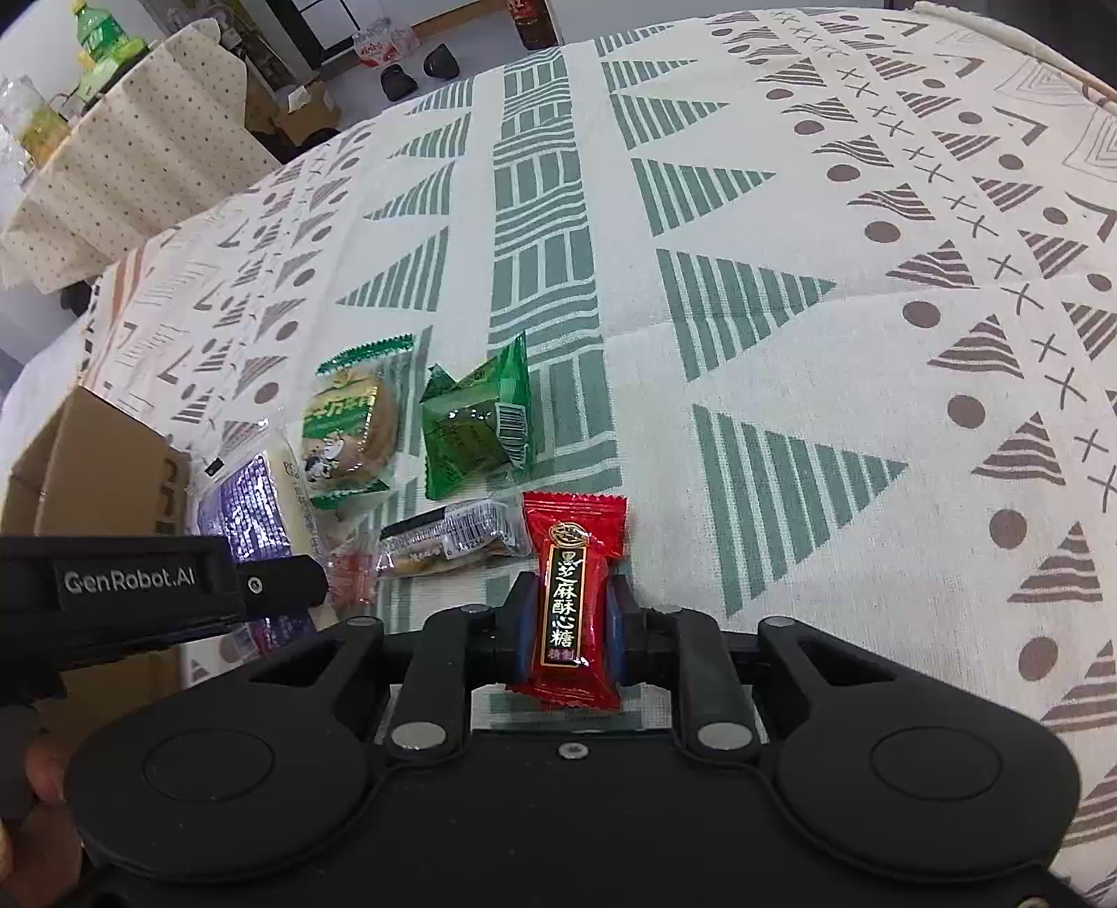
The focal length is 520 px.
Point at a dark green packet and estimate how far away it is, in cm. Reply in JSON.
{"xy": [479, 418], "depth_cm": 18.1}
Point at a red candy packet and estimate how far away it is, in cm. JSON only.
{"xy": [576, 531], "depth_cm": 15.5}
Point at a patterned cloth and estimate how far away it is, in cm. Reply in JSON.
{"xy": [804, 262], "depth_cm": 20.0}
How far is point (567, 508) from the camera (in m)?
0.163
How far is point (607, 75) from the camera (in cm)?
32.0
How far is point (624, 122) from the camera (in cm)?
28.2
